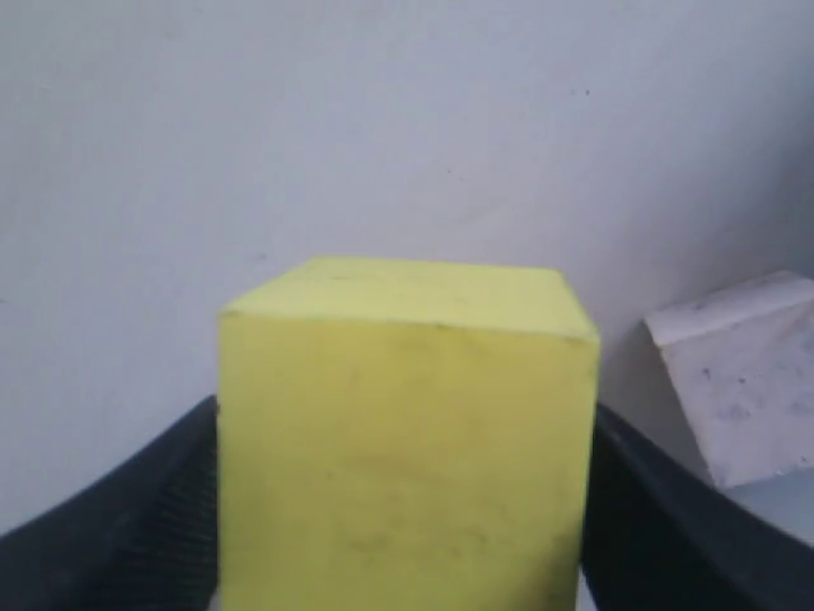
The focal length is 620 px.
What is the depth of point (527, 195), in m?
0.190
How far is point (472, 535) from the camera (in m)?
0.073
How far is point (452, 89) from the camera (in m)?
0.191
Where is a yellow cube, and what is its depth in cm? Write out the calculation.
Position in the image: (405, 425)
Endpoints: (219, 434), (590, 434)
Apparent span = 590 - 219 = 371 px
Physical span: about 5.3 cm
Distance from the camera = focal length * physical span / apparent span = 620 * 5.3 / 371 = 8.9 cm
